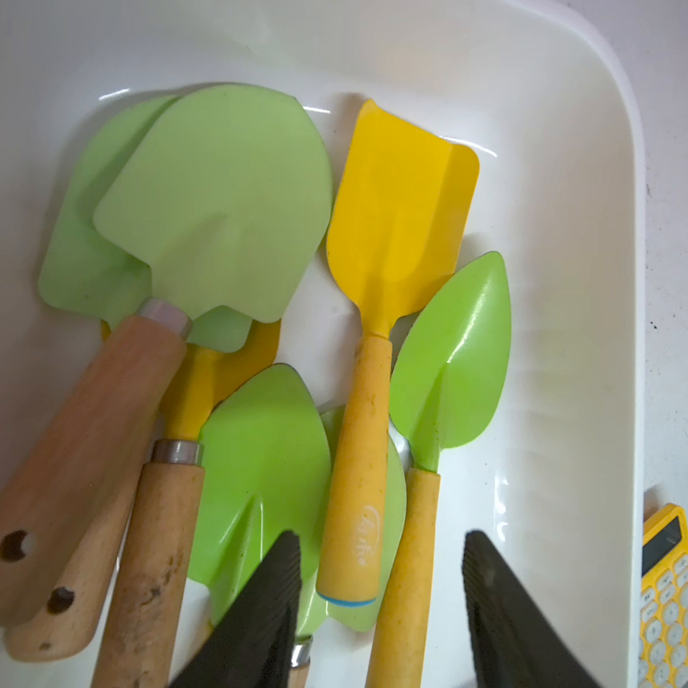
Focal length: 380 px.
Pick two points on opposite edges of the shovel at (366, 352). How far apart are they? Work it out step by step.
True size ≈ 17.6 cm
Opposite edges: (321, 544), (420, 129)
Size in pixels = √((420 − 321)² + (544 − 129)²) = 427 px
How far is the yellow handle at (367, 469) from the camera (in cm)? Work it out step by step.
True size ≈ 2.2 cm
Opposite edges: (333, 465), (386, 472)
Size in pixels = √((386 − 333)² + (472 − 465)²) = 53 px
Distance = focal length × true size ÷ size in pixels = 380 × 2.2 ÷ 53 = 15.8 cm
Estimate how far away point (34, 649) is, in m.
0.11
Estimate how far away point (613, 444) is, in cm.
17.5
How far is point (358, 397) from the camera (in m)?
0.17
